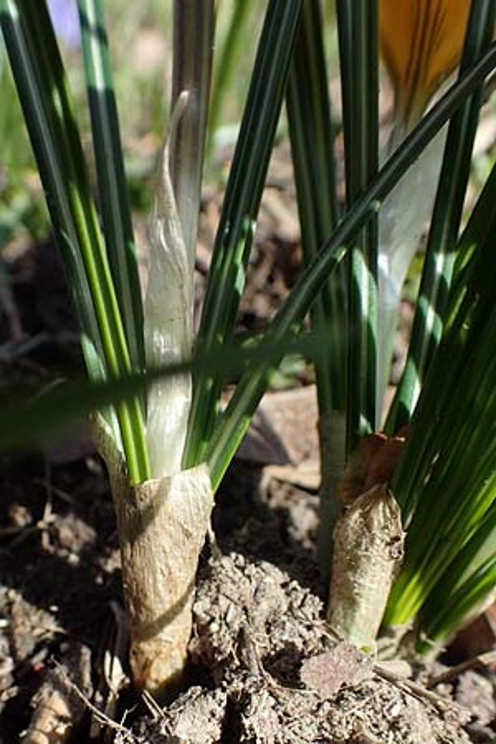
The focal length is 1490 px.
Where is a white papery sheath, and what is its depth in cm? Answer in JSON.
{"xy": [167, 321], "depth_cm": 16.2}
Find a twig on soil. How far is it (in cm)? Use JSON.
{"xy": [420, 691], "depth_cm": 17.2}
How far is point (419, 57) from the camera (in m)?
0.17
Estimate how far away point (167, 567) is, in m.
0.17
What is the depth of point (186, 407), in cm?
16.4
